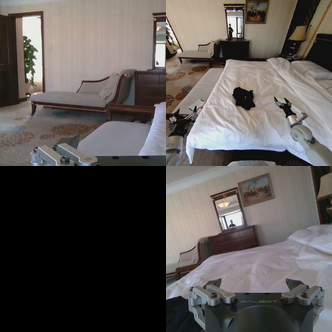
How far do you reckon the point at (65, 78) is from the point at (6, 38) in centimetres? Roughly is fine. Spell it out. One hundred sixty-five centimetres
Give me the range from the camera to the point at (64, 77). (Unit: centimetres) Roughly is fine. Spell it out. Four hundred forty-seven centimetres
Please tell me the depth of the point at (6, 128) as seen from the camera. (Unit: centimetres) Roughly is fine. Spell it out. Three hundred twenty centimetres
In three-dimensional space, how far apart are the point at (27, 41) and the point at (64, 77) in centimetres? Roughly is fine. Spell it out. One hundred fifty-one centimetres
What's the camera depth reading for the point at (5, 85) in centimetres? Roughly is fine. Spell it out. Four hundred ninety-two centimetres
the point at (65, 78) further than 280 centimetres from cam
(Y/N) Y
